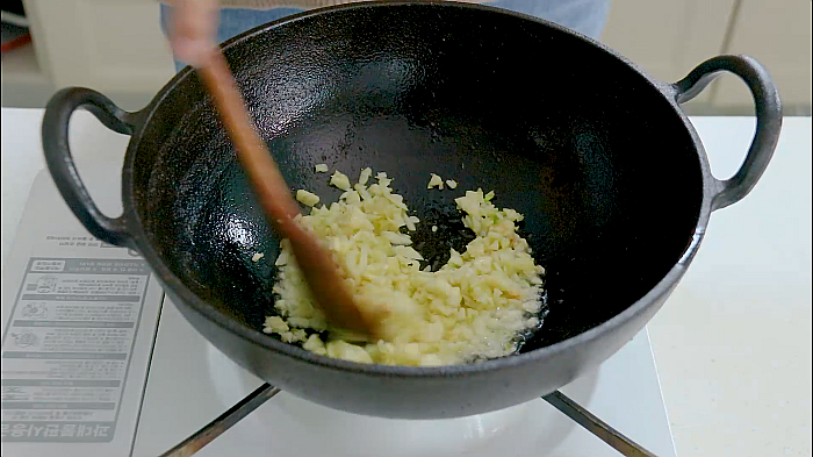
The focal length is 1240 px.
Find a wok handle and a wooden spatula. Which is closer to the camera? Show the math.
Wok handle: at (67, 165), depth ≈ 59.5 cm
Wooden spatula: at (282, 202), depth ≈ 69.2 cm
Comparison: 59.5 < 69.2
Closer: wok handle
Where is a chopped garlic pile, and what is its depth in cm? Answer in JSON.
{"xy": [410, 292], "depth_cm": 73.9}
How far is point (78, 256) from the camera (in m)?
0.78
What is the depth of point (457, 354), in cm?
69.5
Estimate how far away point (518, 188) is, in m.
0.81
